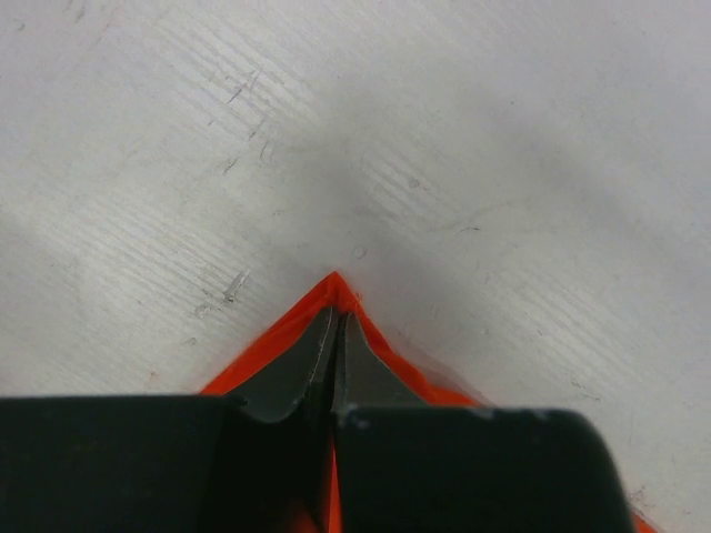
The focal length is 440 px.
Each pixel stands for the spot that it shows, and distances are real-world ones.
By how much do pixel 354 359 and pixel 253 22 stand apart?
0.338 ft

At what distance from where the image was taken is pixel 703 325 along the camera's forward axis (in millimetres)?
165

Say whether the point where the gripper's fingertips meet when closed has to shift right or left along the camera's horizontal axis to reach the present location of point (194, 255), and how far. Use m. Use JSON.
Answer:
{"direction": "left", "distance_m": 0.048}

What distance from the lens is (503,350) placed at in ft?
0.54

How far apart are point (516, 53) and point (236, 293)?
12.0 centimetres

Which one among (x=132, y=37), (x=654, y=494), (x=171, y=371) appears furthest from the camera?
(x=654, y=494)

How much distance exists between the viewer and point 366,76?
0.14 meters

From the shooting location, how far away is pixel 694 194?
15.1cm

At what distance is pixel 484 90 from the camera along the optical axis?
138 mm

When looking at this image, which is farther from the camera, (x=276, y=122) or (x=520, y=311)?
(x=520, y=311)

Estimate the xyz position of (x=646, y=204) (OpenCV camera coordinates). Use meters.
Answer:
(0.102, -0.023, 0.151)

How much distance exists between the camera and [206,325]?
0.15 meters

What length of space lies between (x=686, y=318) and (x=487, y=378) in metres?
0.08

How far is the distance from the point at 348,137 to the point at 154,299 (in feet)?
0.28

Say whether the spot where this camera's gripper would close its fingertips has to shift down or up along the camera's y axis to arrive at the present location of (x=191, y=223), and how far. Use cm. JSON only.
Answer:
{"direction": "up", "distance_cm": 3.3}

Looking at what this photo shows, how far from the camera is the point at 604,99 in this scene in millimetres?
141

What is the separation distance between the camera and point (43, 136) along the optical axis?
134 millimetres

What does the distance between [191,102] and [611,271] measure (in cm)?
15.4

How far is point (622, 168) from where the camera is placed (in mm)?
147

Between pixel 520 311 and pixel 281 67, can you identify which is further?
pixel 520 311

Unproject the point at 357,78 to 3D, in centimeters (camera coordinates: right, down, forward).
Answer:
(0.1, -6.0, 13.5)

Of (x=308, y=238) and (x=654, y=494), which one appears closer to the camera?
(x=308, y=238)

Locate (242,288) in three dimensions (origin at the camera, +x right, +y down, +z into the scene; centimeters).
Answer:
(-3.8, 0.6, 15.1)

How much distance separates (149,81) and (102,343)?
0.09 m

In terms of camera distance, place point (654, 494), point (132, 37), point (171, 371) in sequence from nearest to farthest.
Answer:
point (132, 37) < point (171, 371) < point (654, 494)

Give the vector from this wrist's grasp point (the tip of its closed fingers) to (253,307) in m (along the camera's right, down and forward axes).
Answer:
(-0.030, -0.005, 0.003)

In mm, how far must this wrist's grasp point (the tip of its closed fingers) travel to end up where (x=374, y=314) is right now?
15
